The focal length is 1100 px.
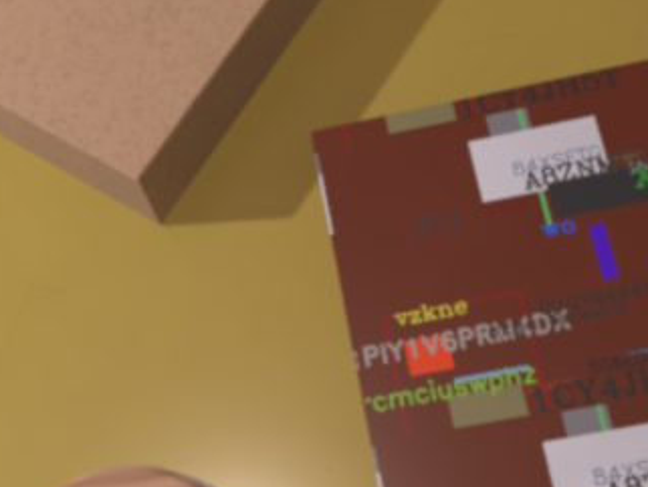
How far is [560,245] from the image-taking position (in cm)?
40.4

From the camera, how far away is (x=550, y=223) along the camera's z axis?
408mm

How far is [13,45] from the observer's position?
42.7 cm

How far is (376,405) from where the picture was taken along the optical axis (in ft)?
1.262

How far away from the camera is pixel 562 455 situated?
372mm

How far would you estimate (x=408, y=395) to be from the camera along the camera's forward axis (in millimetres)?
385

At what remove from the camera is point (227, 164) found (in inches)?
17.39

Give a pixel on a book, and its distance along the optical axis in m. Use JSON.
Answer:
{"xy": [562, 364], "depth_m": 0.386}
